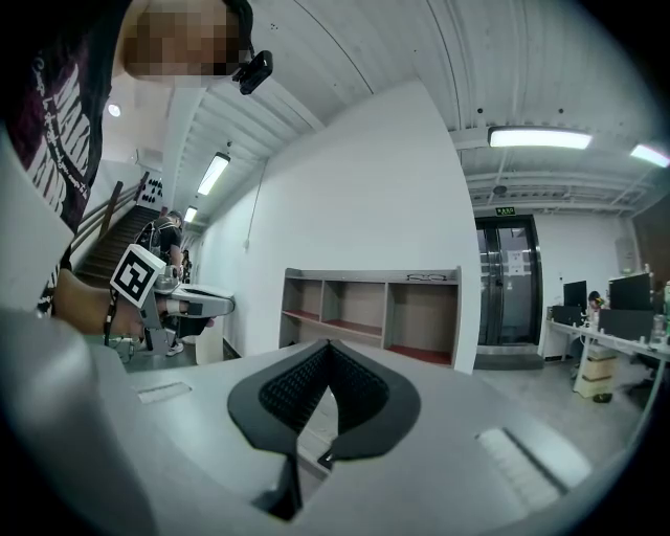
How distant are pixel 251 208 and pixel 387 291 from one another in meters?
1.909

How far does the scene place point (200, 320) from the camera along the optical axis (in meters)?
0.212

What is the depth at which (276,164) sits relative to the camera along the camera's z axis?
1639 millimetres

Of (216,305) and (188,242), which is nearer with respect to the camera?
(216,305)

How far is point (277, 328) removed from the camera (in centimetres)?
110.0

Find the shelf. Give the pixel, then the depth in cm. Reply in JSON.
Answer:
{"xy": [372, 309], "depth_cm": 71.5}

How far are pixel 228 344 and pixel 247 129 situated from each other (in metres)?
2.639

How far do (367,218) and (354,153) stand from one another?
531 millimetres

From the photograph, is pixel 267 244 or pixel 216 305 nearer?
pixel 216 305

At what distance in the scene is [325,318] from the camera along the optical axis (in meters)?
0.740

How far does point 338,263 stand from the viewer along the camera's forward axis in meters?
0.872

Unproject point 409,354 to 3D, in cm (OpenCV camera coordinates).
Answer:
(28.5, 33.7, 50.9)

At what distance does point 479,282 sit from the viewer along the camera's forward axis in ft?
1.541

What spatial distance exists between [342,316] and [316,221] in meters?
0.630

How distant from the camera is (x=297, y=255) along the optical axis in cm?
109.0

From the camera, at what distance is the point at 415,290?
616 millimetres

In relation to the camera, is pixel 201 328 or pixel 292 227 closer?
pixel 201 328

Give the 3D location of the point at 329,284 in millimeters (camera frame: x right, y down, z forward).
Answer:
(-20, 100, 776)
